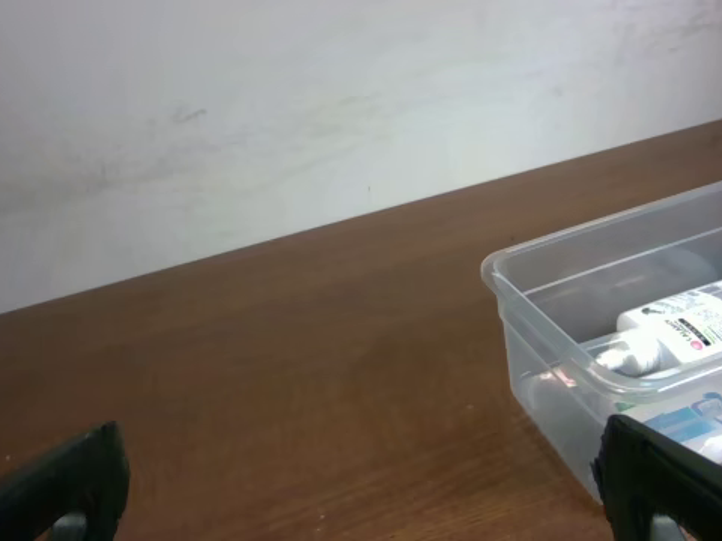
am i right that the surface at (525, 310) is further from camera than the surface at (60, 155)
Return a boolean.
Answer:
false
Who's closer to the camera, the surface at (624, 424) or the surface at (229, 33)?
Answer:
the surface at (624, 424)
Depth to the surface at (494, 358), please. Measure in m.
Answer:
0.361 m
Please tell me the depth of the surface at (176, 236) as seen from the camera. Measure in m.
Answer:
0.604 m
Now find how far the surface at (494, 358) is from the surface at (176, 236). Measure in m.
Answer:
0.421 m
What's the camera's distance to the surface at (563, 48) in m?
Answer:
0.605 m
